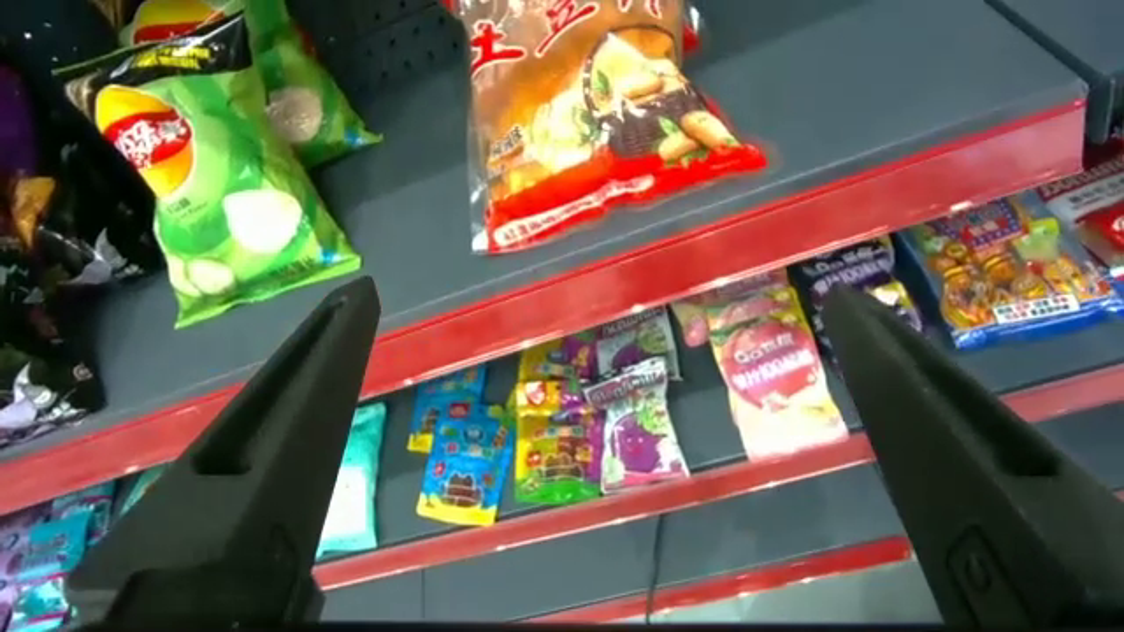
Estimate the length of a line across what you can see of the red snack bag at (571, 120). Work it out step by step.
Real span ~ 15.2 cm
Edge pixels: (471, 127), (713, 112)
Span in pixels = sqrt((713 - 471)**2 + (127 - 112)**2) = 242 px
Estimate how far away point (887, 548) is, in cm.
92.7
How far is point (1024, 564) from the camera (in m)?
0.071
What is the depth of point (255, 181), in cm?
39.8
